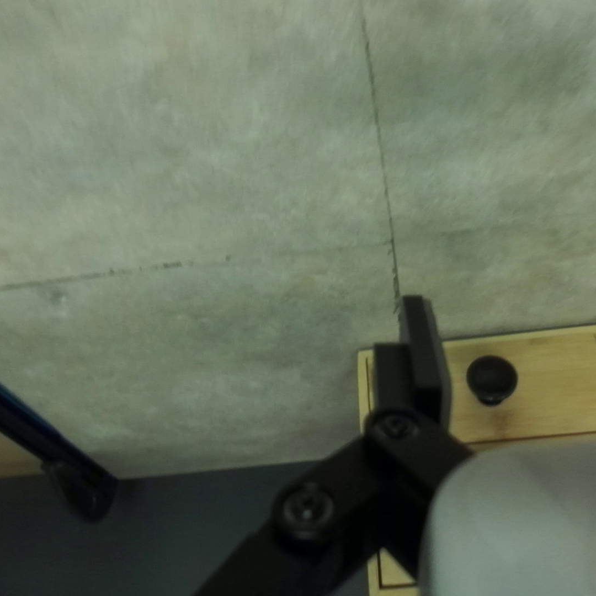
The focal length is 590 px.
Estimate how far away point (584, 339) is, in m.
0.390
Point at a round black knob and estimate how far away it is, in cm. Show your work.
Position in the image: (489, 373)
Opposite edges: (477, 359), (507, 397)
Span in pixels = √((507 - 477)² + (397 - 359)²) = 48 px
Actual span ≈ 2.9 cm
Depth = focal length · actual span / span in pixels = 590 · 2.9 / 48 = 35.6 cm
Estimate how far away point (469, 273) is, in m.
0.357
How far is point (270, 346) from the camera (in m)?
0.412
